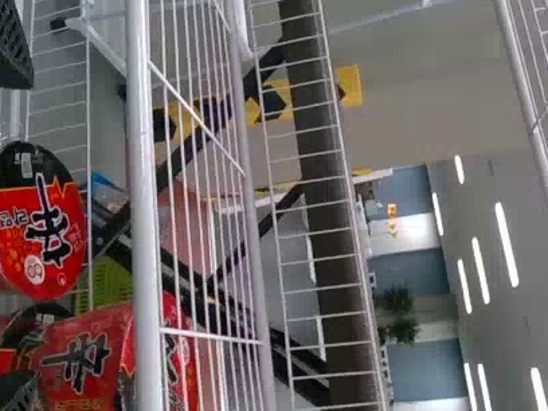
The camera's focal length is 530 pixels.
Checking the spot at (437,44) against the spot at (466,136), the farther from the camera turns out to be the spot at (466,136).
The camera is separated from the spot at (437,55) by 1.62 m.
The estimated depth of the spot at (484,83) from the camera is 1.73 m.
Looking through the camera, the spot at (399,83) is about 1.67 m away.
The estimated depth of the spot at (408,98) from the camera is 1.77 m.
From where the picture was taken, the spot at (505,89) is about 1.78 m away.
